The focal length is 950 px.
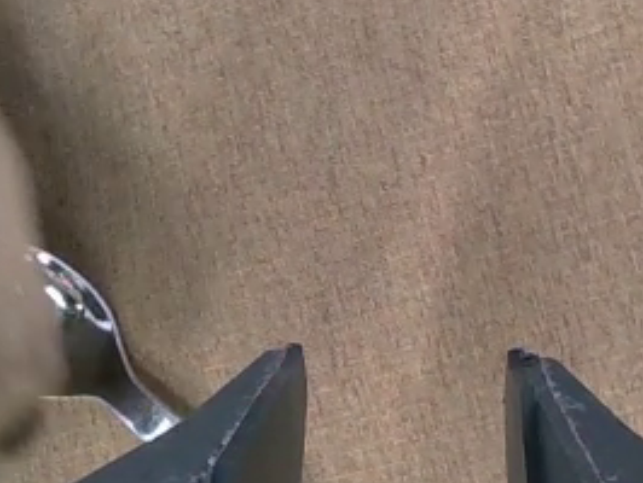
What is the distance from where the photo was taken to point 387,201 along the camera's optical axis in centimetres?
25.7

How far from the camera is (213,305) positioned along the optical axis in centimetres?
27.3

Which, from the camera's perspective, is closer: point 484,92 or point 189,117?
point 484,92

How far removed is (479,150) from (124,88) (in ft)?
0.35

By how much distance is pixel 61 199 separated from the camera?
288 mm

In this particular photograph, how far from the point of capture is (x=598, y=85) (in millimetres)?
241

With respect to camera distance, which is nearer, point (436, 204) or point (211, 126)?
point (436, 204)

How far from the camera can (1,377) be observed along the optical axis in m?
0.28

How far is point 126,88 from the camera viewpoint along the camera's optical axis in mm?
282

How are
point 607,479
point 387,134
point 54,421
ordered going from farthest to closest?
point 54,421, point 387,134, point 607,479

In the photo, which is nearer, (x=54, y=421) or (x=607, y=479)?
(x=607, y=479)

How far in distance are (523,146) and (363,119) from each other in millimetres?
44

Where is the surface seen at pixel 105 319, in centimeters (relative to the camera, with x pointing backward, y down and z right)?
(-28.1, 2.3, -6.2)

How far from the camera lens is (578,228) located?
24.2cm

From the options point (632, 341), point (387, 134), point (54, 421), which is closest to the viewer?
point (632, 341)

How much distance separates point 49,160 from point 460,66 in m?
0.12

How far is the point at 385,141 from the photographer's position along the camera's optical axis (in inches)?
10.14

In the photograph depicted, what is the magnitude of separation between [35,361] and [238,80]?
100 mm

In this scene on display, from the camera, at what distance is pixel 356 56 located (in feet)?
0.85

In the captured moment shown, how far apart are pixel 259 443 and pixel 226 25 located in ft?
0.60

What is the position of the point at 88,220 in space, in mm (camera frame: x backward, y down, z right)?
(-285, -6, -67)

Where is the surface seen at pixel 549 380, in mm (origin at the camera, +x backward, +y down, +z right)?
(-126, 19, 31)

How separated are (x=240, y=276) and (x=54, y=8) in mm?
98
